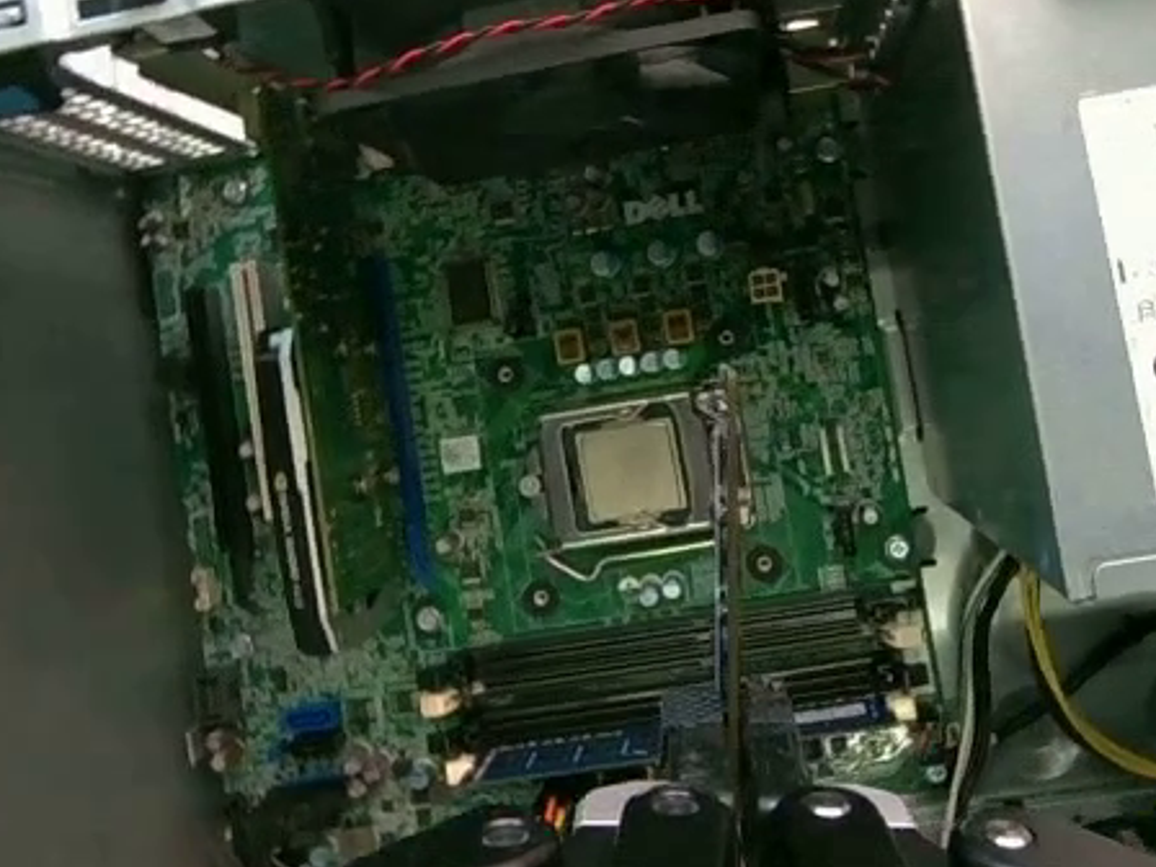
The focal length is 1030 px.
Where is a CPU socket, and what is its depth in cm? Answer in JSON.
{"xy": [625, 465], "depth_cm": 33.4}
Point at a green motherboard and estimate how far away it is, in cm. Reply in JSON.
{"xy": [442, 390], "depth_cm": 34.6}
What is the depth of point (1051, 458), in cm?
19.2
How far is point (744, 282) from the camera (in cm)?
33.9
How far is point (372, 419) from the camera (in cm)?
31.7
